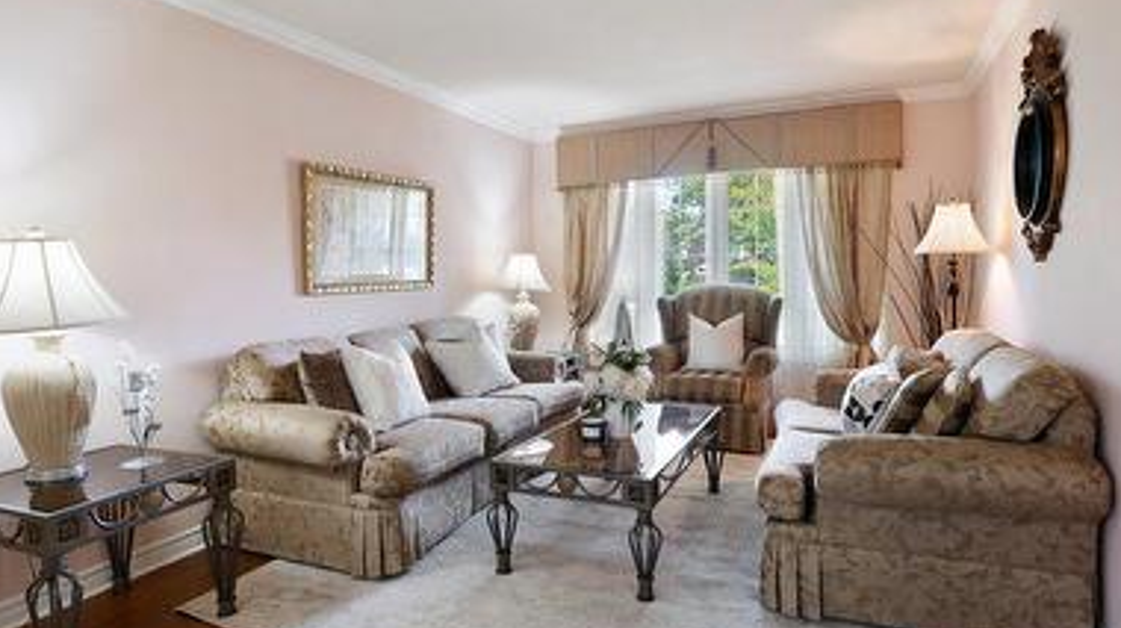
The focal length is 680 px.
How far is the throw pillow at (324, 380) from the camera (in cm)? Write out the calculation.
Endpoints: (301, 351), (359, 413)
Actual span ≈ 39.4 cm
Span in pixels = √((359 − 301)² + (413 − 351)²) = 85 px
Distance from the camera = focal length × actual span ÷ span in pixels = 680 × 39.4 ÷ 85 = 315.2 cm
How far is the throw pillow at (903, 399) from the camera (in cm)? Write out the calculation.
Endpoints: (940, 364), (888, 433)
Actual span ≈ 31.8 cm
Span in pixels = √((940 − 888)² + (433 − 364)²) = 86 px
Distance from the camera = focal length × actual span ÷ span in pixels = 680 × 31.8 ÷ 86 = 251.4 cm
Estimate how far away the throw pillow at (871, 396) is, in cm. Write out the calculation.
Endpoints: (894, 363), (846, 427)
Actual span ≈ 34.8 cm
Span in pixels = √((894 − 846)² + (427 − 363)²) = 80 px
Distance from the camera = focal length × actual span ÷ span in pixels = 680 × 34.8 ÷ 80 = 295.8 cm
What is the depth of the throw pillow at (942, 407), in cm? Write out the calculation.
Endpoints: (962, 370), (931, 436)
Actual span ≈ 25.5 cm
Span in pixels = √((962 − 931)² + (436 − 370)²) = 73 px
Distance from the camera = focal length × actual span ÷ span in pixels = 680 × 25.5 ÷ 73 = 237.5 cm
